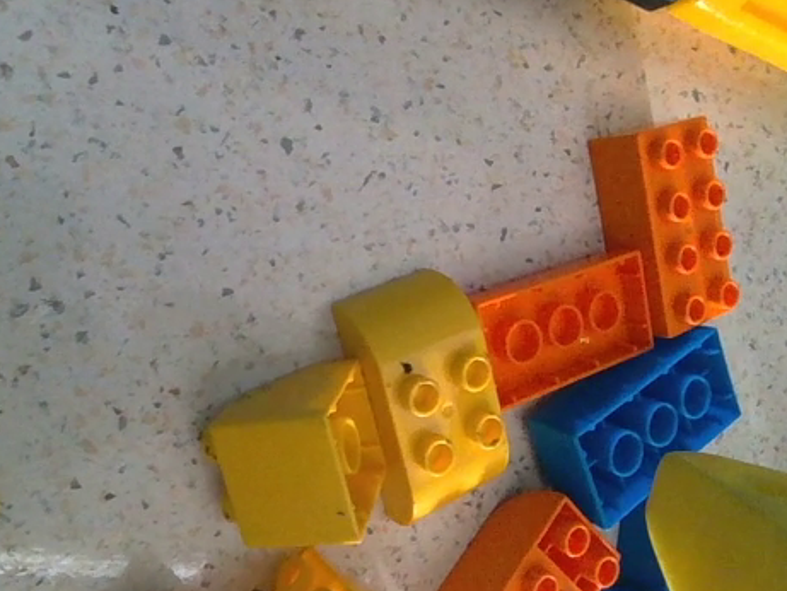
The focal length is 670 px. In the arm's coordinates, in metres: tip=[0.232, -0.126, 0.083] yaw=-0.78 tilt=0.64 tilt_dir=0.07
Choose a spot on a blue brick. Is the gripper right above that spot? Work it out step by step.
Blue brick: at (634, 421)
Going straight down, the gripper lands at: (184, 380)
Error right in the image ≈ 0.127 m
Error up in the image ≈ -0.019 m
Image right, in the arm's axes = (cos(yaw), sin(yaw)) = (cos(-0.78), sin(-0.78)) = (0.711, -0.703)
Image up, in the arm's axes = (-sin(yaw), cos(yaw)) = (0.703, 0.711)
Move = error right × image right + error up × image up = 0.127 × (0.711, -0.703) + (-0.019) × (0.703, 0.711) = (0.077, -0.103) m
Goal = tip + move = (0.232, -0.126) + (0.077, -0.103) = (0.309, -0.229) m
Length of the move = √(0.077² + (-0.103)²) = 0.129 m
Lined up (within 0.02 m)? 0.129 ≥ 0.02, so no
